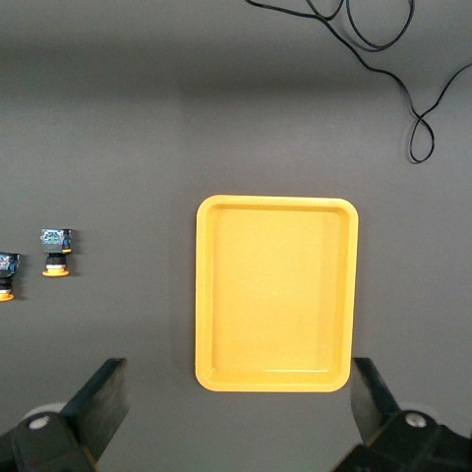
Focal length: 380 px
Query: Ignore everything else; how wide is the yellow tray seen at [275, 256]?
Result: The yellow tray seen at [275, 256]: about 26.3 centimeters.
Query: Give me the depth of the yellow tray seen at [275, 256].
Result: I'd say 65.8 centimeters.
